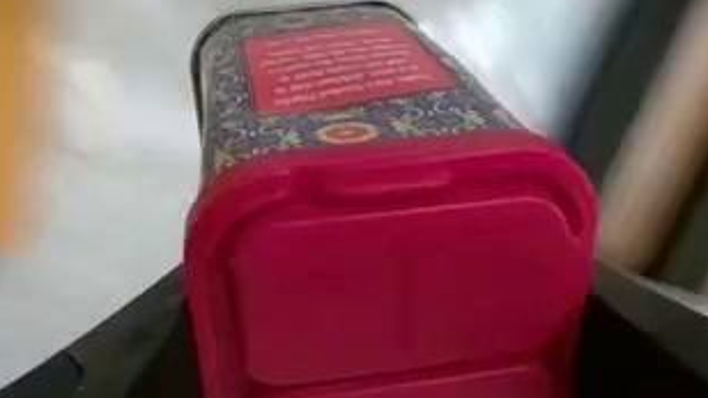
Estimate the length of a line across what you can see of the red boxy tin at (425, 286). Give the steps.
Actual size ≈ 4.6 cm
Edge pixels: (185, 286), (589, 286)
Size in pixels = 589 - 185 = 404 px
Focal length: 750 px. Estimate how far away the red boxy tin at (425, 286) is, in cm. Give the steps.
Distance from the camera = focal length × actual size / size in pixels = 750 × 4.6 / 404 = 8.5 cm
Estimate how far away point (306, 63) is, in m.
0.114
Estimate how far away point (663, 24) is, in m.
0.242
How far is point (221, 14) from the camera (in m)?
0.243
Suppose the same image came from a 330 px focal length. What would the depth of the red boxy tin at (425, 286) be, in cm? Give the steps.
Distance from the camera = focal length × actual size / size in pixels = 330 × 4.6 / 404 = 3.8 cm
